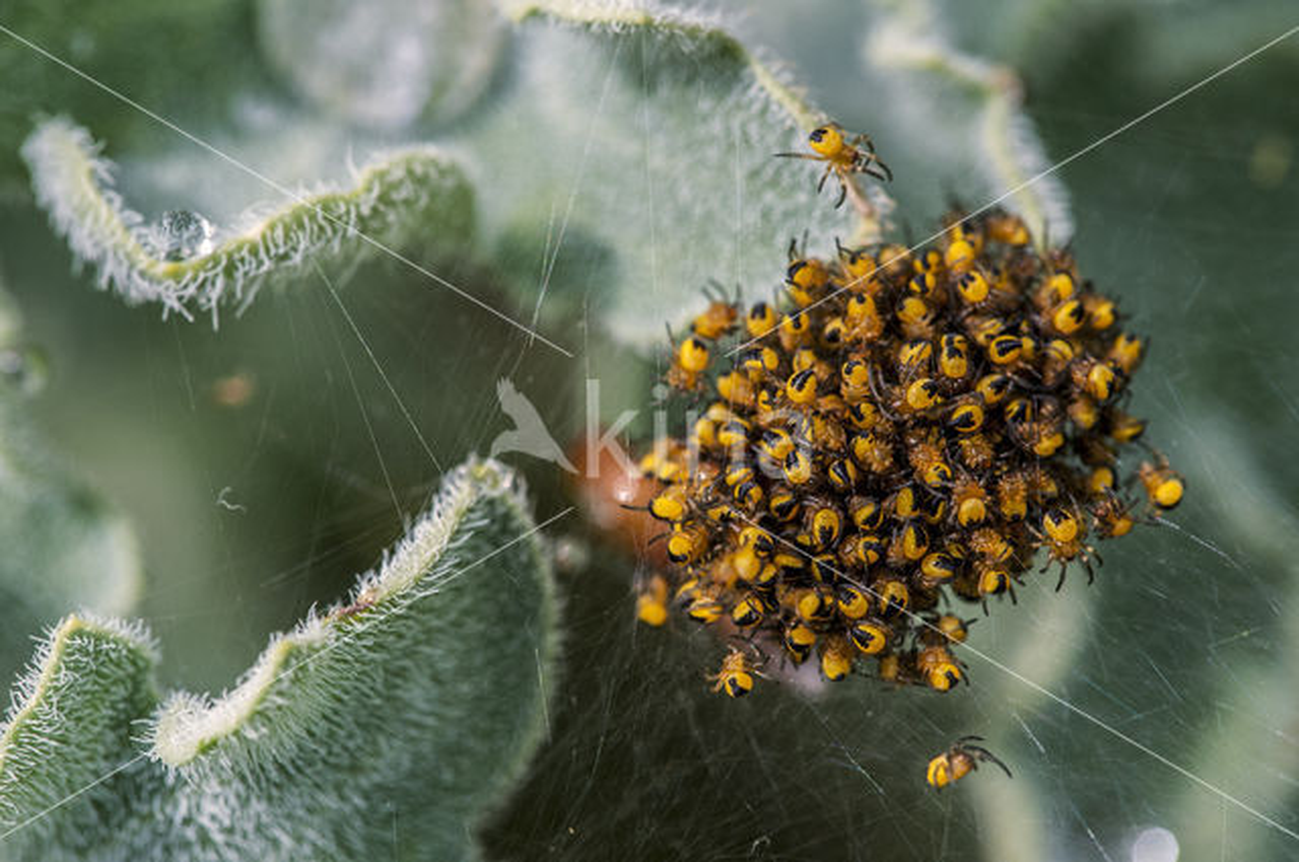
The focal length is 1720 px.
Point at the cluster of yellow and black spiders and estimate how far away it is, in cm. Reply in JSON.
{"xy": [894, 453], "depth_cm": 5.4}
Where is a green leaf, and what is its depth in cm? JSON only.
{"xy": [250, 242], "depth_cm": 5.0}
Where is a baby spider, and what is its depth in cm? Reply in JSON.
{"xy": [841, 159], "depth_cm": 5.6}
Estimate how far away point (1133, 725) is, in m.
0.06
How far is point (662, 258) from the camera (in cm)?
5.7
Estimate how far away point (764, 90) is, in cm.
5.4
